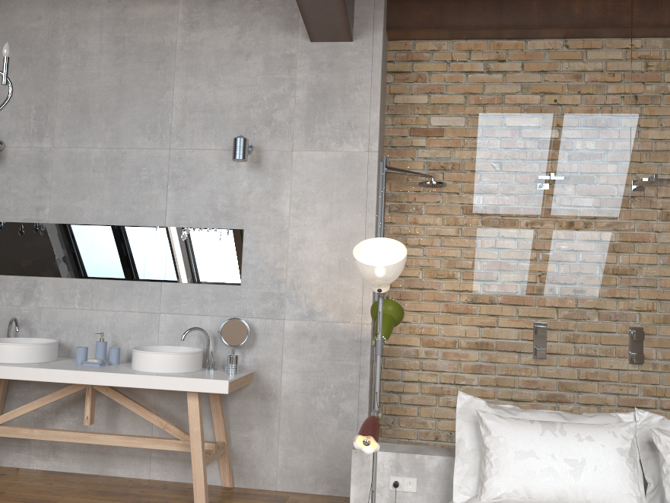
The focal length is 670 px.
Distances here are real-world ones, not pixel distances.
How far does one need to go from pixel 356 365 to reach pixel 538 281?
1.34 meters

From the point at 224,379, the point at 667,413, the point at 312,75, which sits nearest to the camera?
the point at 667,413

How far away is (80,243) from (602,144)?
3.43 meters

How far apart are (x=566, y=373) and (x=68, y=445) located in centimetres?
329

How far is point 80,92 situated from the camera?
4.78 m

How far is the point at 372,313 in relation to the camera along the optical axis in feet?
11.7

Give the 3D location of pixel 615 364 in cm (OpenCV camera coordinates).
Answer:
(147, 59, 354)

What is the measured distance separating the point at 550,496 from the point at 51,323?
3.44 m

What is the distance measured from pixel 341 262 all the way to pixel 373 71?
4.15 ft

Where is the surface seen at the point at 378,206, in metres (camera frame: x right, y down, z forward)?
(0.24, -0.25, 3.78)

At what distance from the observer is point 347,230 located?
4.44 m

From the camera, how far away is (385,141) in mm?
3795

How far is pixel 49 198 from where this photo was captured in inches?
188

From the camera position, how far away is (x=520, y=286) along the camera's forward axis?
3.64 meters

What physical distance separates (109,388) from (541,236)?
2812mm

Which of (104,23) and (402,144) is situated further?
(104,23)

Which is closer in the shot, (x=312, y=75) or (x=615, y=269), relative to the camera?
(x=615, y=269)

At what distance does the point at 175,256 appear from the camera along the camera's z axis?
4.59m

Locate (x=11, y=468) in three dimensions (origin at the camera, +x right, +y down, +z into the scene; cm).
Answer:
(-221, 148, 465)

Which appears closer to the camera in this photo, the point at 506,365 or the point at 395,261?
the point at 395,261

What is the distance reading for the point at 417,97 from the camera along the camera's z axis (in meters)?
3.78

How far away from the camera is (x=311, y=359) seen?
4.42 meters

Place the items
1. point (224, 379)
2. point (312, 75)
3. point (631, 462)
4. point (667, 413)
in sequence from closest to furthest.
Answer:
1. point (631, 462)
2. point (667, 413)
3. point (224, 379)
4. point (312, 75)
